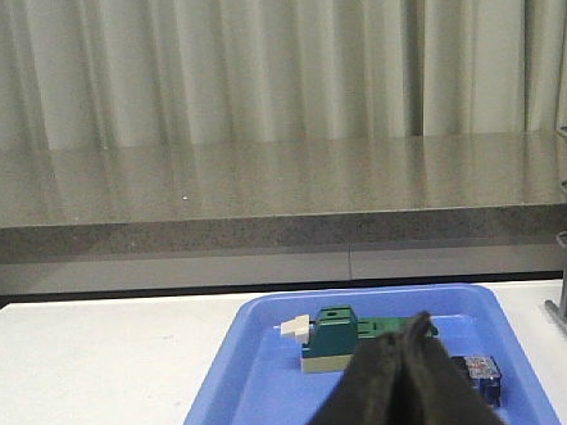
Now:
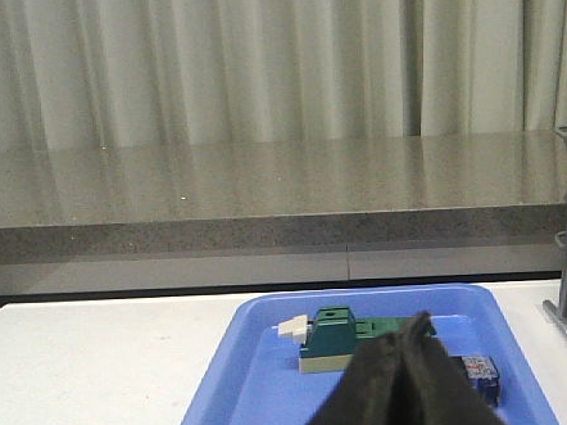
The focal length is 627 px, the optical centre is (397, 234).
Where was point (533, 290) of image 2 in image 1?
[534, 290]
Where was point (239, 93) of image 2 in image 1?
[240, 92]
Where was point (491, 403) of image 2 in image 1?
[493, 403]
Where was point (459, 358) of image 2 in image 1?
[461, 358]
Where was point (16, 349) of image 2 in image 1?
[18, 349]
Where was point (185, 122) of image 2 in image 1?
[186, 122]
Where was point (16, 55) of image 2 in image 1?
[17, 55]
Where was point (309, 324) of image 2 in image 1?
[311, 324]
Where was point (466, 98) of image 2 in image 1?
[467, 98]
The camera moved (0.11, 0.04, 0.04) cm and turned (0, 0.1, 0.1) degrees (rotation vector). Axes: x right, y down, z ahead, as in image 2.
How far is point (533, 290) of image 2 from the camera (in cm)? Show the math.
Same point in image 1: (534, 290)
Lens distortion: small
Corrected for the turn = (534, 290) rotated by (0, -0.1, -0.1) degrees = (533, 290)
Parallax in x = 533 - 533 = 0 px, too small to triangulate
Depth ~ 72.5 cm
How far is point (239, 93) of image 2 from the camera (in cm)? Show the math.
Same point in image 1: (240, 92)
Lens distortion: small
Corrected for the turn = (240, 92) rotated by (0, -0.1, -0.1) degrees = (239, 92)
Parallax in y = 92 - 93 = -1 px, too small to triangulate
Depth ~ 129.9 cm
